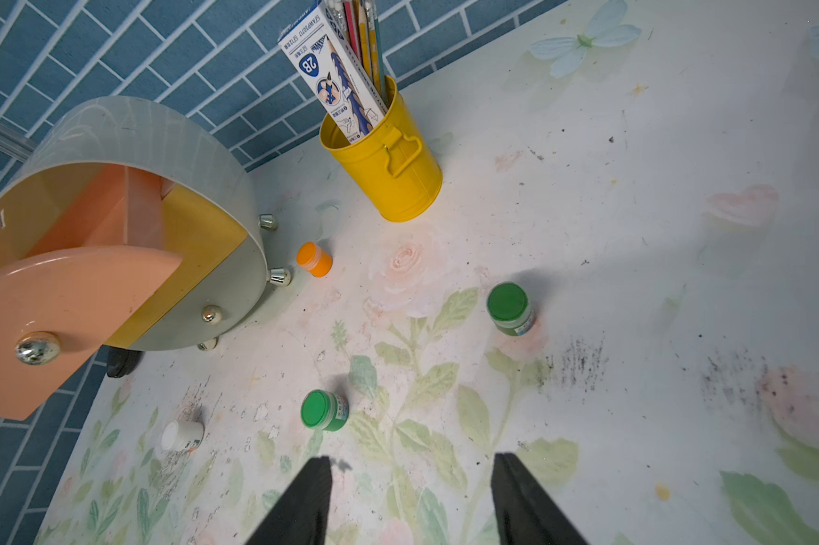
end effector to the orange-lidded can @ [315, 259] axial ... 31.4cm
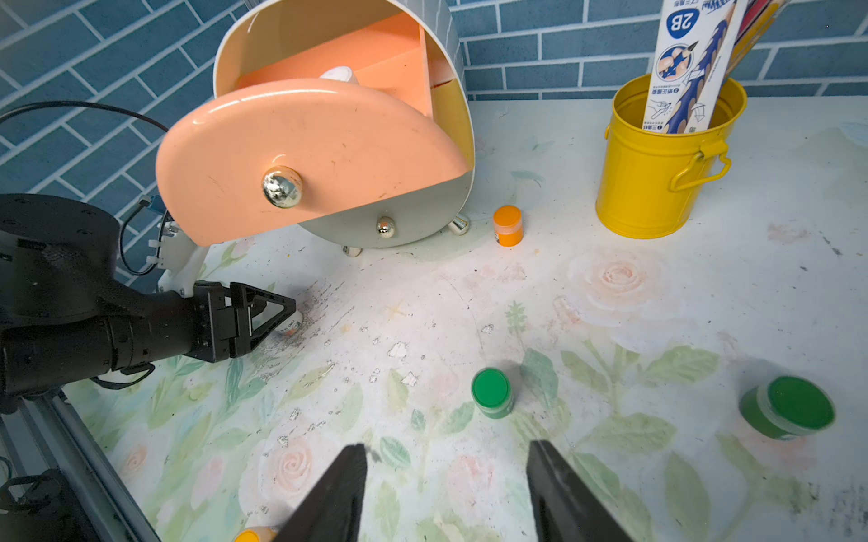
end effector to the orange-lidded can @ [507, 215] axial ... 28.7cm
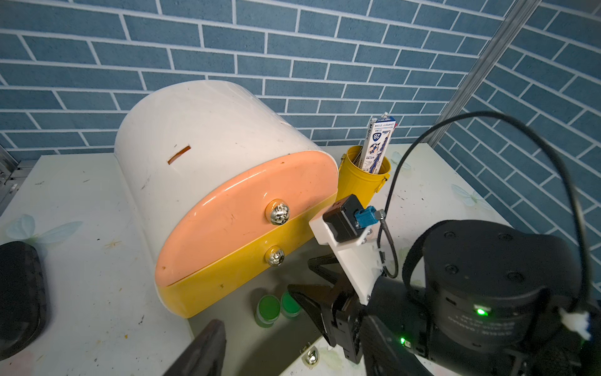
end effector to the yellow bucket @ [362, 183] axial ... 35.0cm
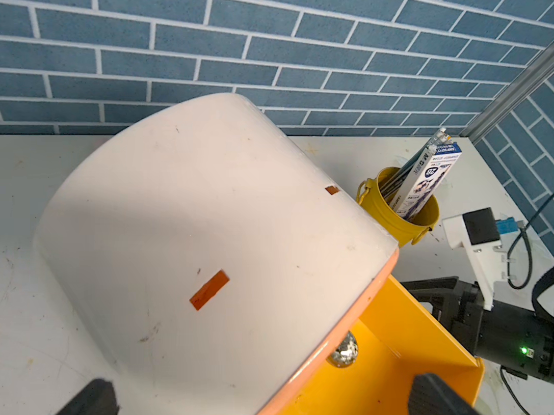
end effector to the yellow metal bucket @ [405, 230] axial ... 31.9cm
